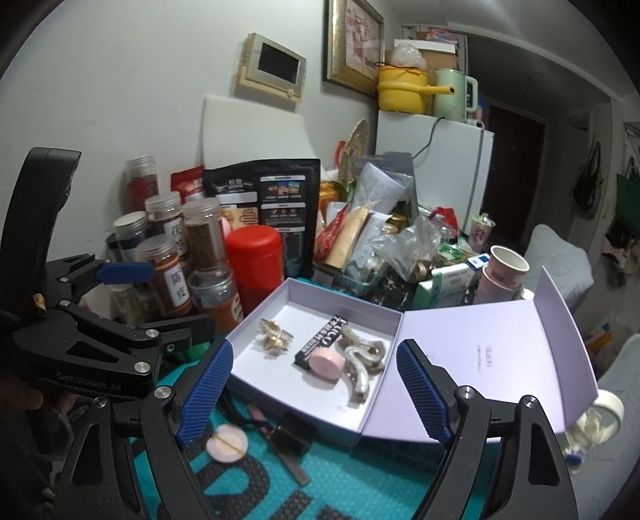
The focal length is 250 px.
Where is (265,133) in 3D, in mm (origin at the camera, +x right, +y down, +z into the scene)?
(-127, -354, 542)

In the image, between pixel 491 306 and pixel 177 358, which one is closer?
pixel 491 306

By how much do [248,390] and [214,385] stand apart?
0.224 m

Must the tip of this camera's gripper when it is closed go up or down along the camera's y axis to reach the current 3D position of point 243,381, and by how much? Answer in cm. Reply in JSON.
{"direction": "down", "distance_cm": 9.7}

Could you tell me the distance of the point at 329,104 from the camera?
28.67 inches

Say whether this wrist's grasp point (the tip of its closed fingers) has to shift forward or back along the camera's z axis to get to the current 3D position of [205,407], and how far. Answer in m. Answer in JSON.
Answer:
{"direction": "back", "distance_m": 0.050}

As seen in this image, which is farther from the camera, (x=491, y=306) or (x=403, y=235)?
(x=403, y=235)

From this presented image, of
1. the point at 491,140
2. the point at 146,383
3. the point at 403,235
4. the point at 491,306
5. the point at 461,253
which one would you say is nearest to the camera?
the point at 146,383

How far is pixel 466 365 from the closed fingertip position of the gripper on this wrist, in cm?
21.9

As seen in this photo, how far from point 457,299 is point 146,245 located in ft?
1.921

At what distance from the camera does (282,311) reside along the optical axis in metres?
0.465

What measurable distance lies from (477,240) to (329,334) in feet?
2.076

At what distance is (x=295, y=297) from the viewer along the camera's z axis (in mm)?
479

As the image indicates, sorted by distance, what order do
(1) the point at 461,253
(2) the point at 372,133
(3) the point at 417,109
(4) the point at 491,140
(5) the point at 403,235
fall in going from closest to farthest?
(5) the point at 403,235 → (1) the point at 461,253 → (4) the point at 491,140 → (3) the point at 417,109 → (2) the point at 372,133

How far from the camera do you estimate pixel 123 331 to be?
89mm

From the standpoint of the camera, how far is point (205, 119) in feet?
1.336

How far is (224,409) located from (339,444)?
0.517ft

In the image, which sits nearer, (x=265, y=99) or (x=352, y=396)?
(x=352, y=396)

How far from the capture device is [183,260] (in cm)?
36.0

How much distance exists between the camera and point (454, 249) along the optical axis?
56.6 centimetres

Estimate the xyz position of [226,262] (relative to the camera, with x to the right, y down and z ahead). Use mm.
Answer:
(-141, -17, 376)

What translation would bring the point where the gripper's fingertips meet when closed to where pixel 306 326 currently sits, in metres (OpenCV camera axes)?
(-0.017, 0.059, 0.304)

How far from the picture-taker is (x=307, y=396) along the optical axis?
317mm

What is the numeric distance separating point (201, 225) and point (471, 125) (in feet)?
3.538

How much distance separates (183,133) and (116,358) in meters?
0.481

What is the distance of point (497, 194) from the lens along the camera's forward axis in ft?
8.775

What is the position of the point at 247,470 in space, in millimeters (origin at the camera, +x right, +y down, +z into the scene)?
(-82, 237, 218)
